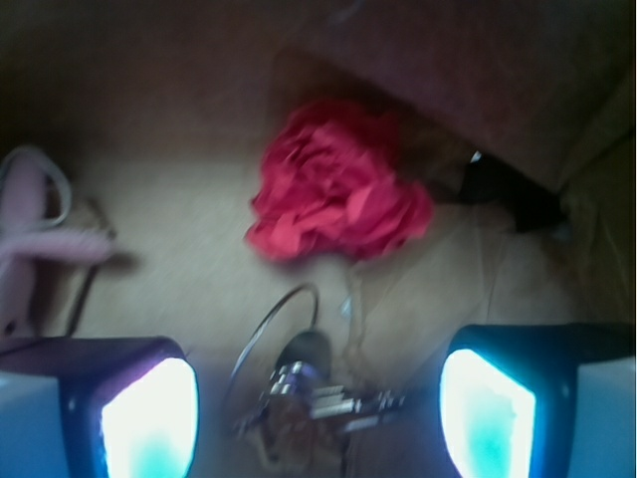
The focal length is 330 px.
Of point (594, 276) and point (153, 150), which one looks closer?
point (594, 276)

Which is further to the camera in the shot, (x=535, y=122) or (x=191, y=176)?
(x=191, y=176)

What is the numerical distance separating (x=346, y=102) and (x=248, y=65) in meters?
0.036

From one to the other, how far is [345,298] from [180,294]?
0.062 metres

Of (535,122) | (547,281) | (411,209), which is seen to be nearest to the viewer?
(535,122)

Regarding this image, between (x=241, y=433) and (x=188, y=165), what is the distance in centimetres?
10.0

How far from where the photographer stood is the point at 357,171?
84 millimetres

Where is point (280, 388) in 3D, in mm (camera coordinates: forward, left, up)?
(115, 8, -51)

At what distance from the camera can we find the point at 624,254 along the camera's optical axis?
0.214 feet

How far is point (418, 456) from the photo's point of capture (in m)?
0.116

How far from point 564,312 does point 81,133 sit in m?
0.186

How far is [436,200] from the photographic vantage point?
130 mm

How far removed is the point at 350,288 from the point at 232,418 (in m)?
0.064

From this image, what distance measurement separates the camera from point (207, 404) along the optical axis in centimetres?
11.4

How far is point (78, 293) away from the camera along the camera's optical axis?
0.112 meters

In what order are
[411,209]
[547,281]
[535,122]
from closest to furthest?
[535,122], [411,209], [547,281]

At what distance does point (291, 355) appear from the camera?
119 millimetres

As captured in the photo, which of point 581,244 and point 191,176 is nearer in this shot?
point 581,244

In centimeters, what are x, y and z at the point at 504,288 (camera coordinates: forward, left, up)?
(11.9, -7.5, -1.6)

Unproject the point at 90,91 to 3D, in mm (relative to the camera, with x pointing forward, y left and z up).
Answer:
(107, 73, 52)

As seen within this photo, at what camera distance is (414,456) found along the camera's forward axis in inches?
4.56

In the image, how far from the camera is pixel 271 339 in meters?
0.121

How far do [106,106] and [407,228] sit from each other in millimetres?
110
